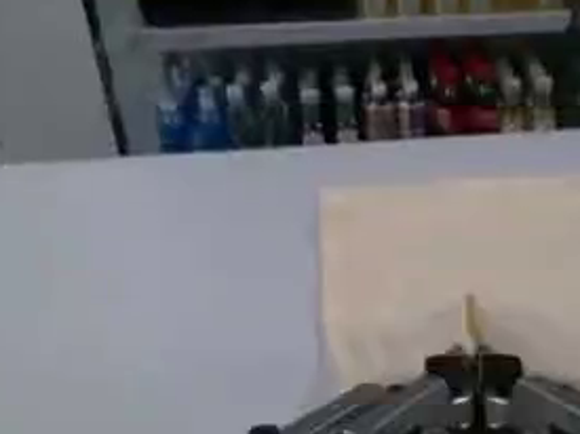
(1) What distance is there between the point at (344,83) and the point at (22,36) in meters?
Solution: 1.08
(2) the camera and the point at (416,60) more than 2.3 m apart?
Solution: no
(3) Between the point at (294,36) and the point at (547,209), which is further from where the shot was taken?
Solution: point at (294,36)
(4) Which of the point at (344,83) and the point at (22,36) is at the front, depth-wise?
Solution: point at (344,83)
